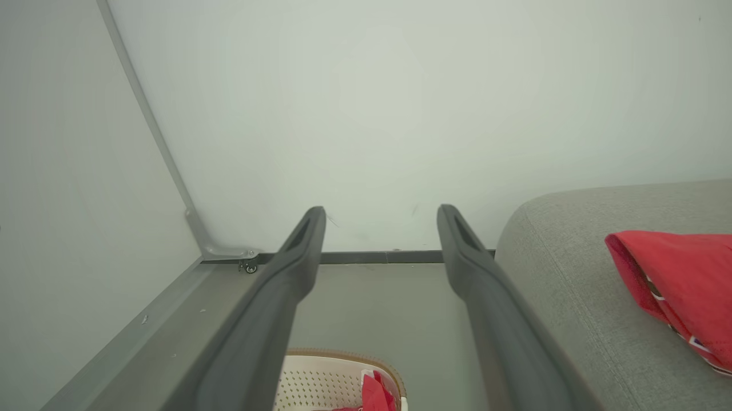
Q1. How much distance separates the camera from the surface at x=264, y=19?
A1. 65.7 centimetres

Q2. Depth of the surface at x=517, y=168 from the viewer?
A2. 71.9 centimetres

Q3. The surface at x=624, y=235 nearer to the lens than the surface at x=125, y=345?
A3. yes

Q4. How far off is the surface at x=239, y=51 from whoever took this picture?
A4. 70.7 centimetres

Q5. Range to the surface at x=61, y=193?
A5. 62.3 centimetres

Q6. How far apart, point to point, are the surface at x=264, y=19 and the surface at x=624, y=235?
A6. 80.3 centimetres

